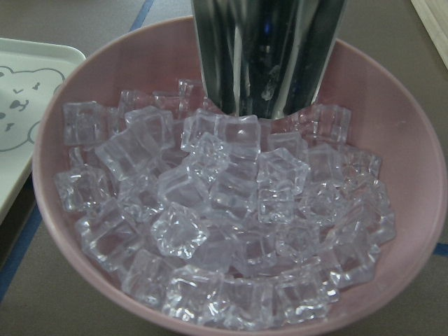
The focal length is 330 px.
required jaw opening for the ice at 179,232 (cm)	2.4
